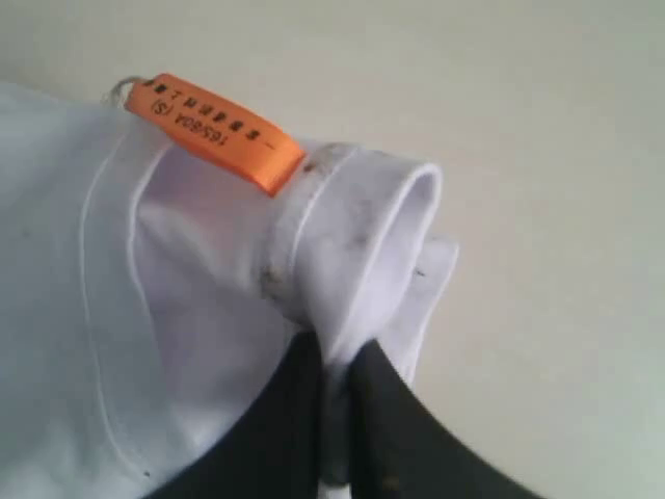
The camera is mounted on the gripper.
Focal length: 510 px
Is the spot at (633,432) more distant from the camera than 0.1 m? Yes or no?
Yes
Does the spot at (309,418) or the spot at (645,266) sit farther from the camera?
The spot at (645,266)
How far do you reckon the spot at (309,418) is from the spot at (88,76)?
0.208 m
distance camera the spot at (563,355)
0.218 m
